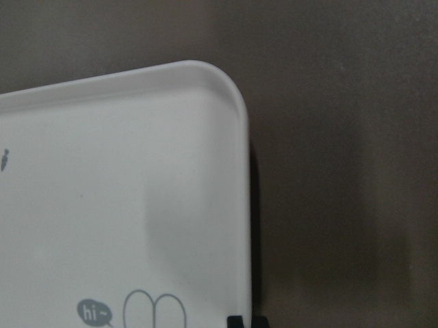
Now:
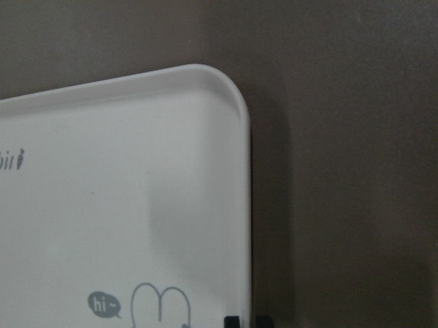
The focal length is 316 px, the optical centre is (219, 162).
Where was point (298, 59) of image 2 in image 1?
[279, 105]
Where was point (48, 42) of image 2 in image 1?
[63, 79]
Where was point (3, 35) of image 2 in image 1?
[21, 71]
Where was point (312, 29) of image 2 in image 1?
[291, 81]
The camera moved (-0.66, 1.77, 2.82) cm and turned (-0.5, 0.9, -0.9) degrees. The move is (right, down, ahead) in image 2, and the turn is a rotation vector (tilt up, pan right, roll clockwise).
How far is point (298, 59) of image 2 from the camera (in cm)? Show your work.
In image 1: (279, 105)
Lens distortion: small
Without the rotation = (279, 105) rotated by (0.5, -0.9, 0.9) degrees = (275, 103)
Disparity in y = 103 - 59 = 44 px
Pixels from centre = 103 - 162 = -59 px
Depth = (focal length * move down - pixels from centre * move ahead) / disparity = (316 * 1.77 - (-59) * 2.82) / 44 = (559.32 - (-166.38)) / 44 = 725.7 / 44 = 16.5 cm
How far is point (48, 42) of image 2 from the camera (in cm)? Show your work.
In image 1: (63, 79)
Lens distortion: small
Without the rotation = (63, 79) rotated by (0.5, -0.9, 0.9) degrees = (58, 73)
Disparity in y = 73 - 42 = 31 px
Pixels from centre = 73 - 162 = -89 px
Depth = (focal length * move down - pixels from centre * move ahead) / disparity = (316 * 1.77 - (-89) * 2.82) / 31 = (559.32 - (-250.98)) / 31 = 810.3 / 31 = 26.1 cm
